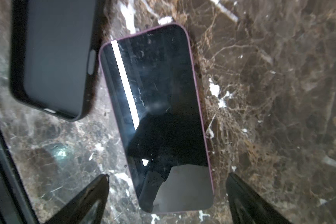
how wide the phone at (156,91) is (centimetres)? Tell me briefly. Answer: The phone at (156,91) is roughly 7.1 cm across.
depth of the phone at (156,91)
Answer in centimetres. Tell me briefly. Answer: The z-distance from the camera to the phone at (156,91) is 10.5 cm.
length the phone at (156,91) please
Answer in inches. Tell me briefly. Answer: In real life, the phone at (156,91) is about 5.9 in long.
